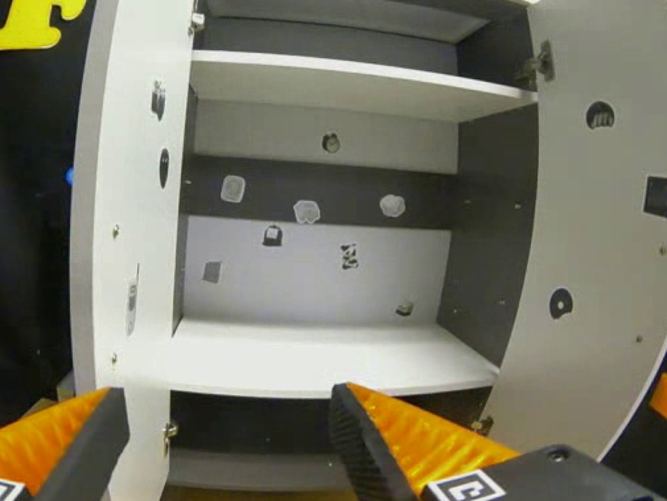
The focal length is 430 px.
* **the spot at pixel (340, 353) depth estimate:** 638 millimeters.
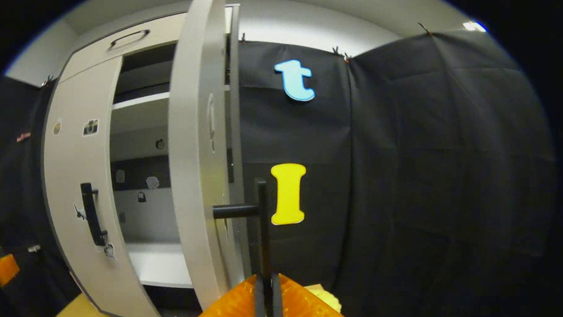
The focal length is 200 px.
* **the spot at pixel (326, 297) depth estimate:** 523 millimeters.
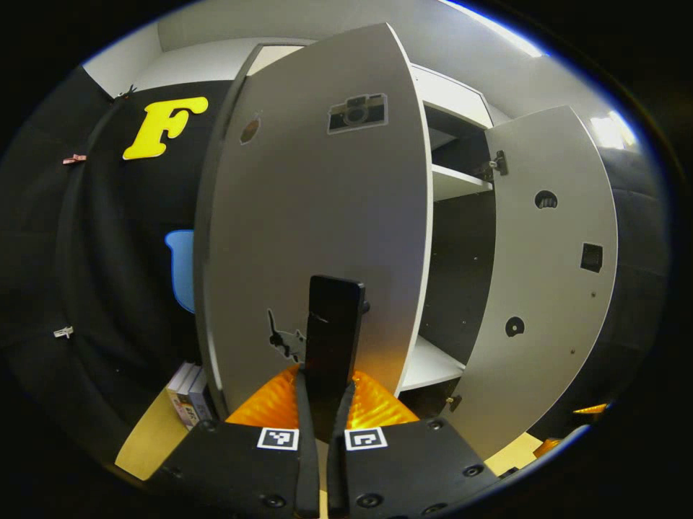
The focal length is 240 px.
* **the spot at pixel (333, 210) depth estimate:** 138 millimeters.
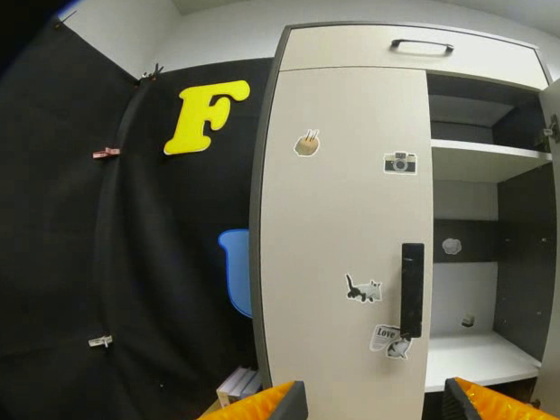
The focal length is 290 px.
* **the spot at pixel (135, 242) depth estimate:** 885 millimeters.
